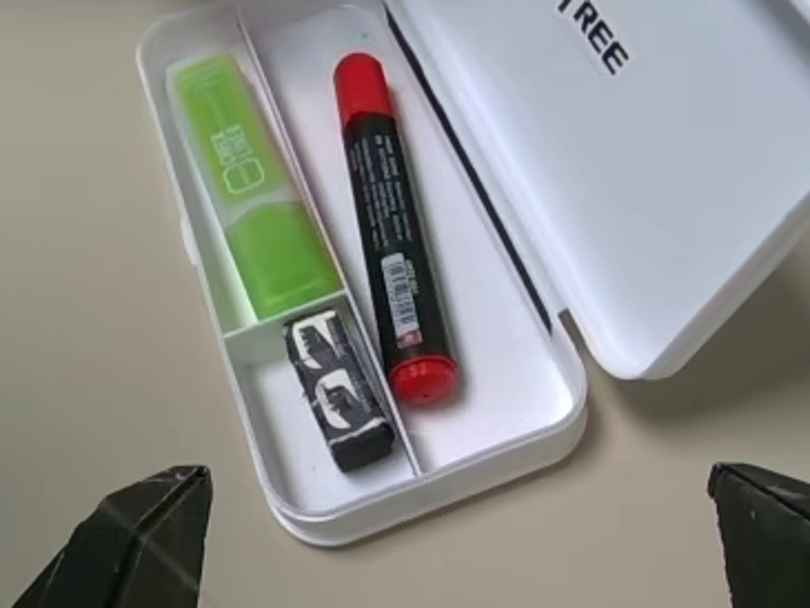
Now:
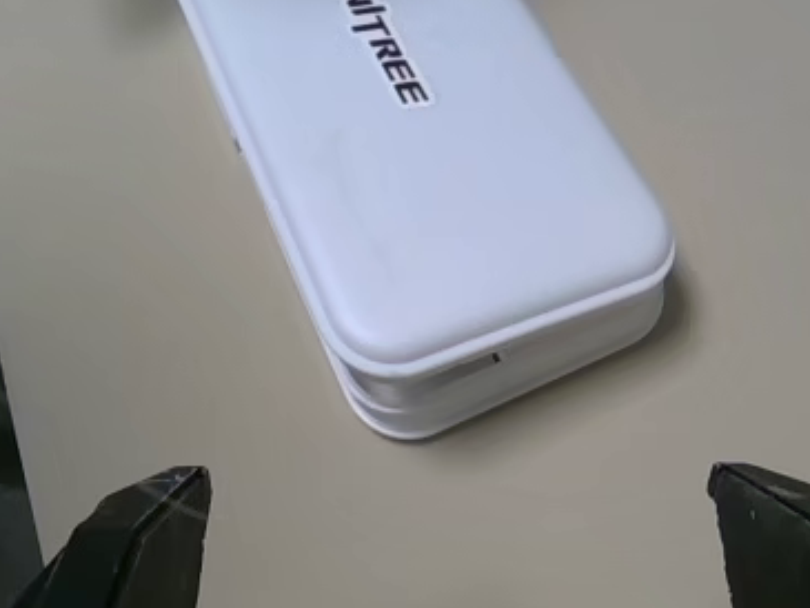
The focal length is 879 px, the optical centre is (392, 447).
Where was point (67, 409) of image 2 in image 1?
[9, 489]
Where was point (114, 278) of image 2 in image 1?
[71, 360]
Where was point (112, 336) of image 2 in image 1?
[62, 418]
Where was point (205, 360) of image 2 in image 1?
[151, 450]
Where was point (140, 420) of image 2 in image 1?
[80, 506]
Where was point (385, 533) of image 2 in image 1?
out of view
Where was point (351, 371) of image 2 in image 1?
moved
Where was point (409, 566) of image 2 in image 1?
out of view
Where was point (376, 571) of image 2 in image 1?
out of view
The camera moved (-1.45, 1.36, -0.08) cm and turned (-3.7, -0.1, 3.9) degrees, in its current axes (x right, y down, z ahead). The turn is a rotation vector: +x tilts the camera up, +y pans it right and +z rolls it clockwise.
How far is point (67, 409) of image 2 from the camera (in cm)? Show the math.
In image 1: (9, 489)
Lens distortion: small
With the camera's turn undone = (9, 489) rotated by (3.7, 0.1, -3.9) degrees = (13, 458)
Disparity in x = 13 - 67 = -54 px
Pixels from centre = 13 - 392 = -379 px
Depth = (focal length × move right - pixels from centre × move ahead) / disparity = (879 × (-1.45) - (-379) × (-0.08)) / (-54) = (-1274.55 - 30.32) / (-54) = -1304.87 / (-54) = 24.2 cm
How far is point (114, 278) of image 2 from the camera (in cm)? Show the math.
In image 1: (71, 360)
Lens distortion: small
With the camera's turn undone = (71, 360) rotated by (3.7, 0.1, -3.9) degrees = (63, 325)
Disparity in x = 63 - 114 = -51 px
Pixels from centre = 63 - 392 = -329 px
Depth = (focal length × move right - pixels from centre × move ahead) / disparity = (879 × (-1.45) - (-329) × (-0.08)) / (-51) = (-1274.55 - 26.32) / (-51) = -1300.87 / (-51) = 25.5 cm
